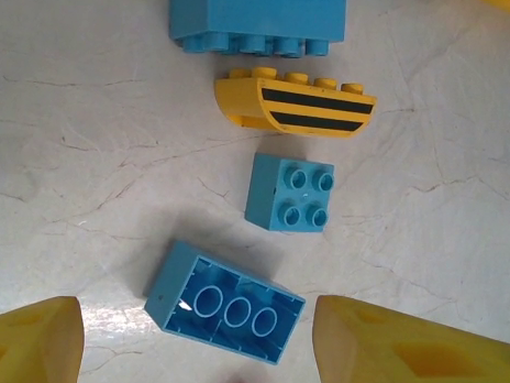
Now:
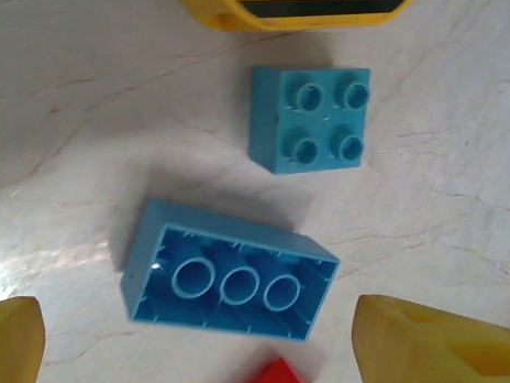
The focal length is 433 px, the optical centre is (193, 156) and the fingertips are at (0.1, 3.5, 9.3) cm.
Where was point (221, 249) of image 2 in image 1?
[225, 283]
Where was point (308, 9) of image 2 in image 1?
[307, 122]
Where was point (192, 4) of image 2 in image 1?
[226, 106]
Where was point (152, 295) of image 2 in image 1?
[178, 311]
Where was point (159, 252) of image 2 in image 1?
[191, 276]
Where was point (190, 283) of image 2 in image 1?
[205, 305]
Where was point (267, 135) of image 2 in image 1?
[264, 202]
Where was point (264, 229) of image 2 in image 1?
[253, 273]
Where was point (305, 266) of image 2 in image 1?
[278, 305]
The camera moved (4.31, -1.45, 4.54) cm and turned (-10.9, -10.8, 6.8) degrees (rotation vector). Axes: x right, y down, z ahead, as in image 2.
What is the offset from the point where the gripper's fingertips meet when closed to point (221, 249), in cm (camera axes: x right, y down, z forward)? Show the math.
Match in image 1: (225, 283)
Lens distortion: small
Without the rotation = (225, 283) rotated by (10.9, 10.8, -6.8) degrees = (317, 191)
Shift in x = 317 − 221 = 96 px
Pixels from centre = 317 − 193 = 124 px
Depth = (focal length × move right − pixels from centre × move ahead) / shift = (433 × 4.31 − 124 × 4.54) / 96 = (1866.23 − 562.96) / 96 = 1303.27 / 96 = 13.6 cm
Right of the camera = (x − centre x) × depth / focal length = (221 − 193) × 13.6 / 433 = 0.9 cm
Down from the camera = (y − centre y) × depth / focal length = (249 − 156) × 13.6 / 433 = 2.9 cm
From the fingertips = (right, down, depth) − fingertips = (0.9, 2.9, 13.6) − (0.1, 3.5, 9.3) = (0.8, -0.6, 4.3) cm
Would closing now pinch that exact spot? no
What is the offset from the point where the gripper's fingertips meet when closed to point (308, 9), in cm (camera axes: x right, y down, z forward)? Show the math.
Match in image 1: (307, 122)
Lens distortion: small
Without the rotation = (307, 122) rotated by (10.9, 10.8, -6.8) degrees = (396, 11)
Shift in x = 396 − 308 = 88 px
Pixels from centre = 396 − 193 = 203 px
Depth = (focal length × move right − pixels from centre × move ahead) / shift = (433 × 4.31 − 203 × 4.54) / 88 = (1866.23 − 921.62) / 88 = 944.61 / 88 = 10.7 cm
Right of the camera = (x − centre x) × depth / focal length = (308 − 193) × 10.7 / 433 = 2.8 cm
Down from the camera = (y − centre y) × depth / focal length = (9 − 156) × 10.7 / 433 = -3.6 cm
From the fingertips = (right, down, depth) − fingertips = (2.8, -3.6, 10.7) − (0.1, 3.5, 9.3) = (2.7, -7.1, 1.4) cm
Would closing now pinch that exact spot? no
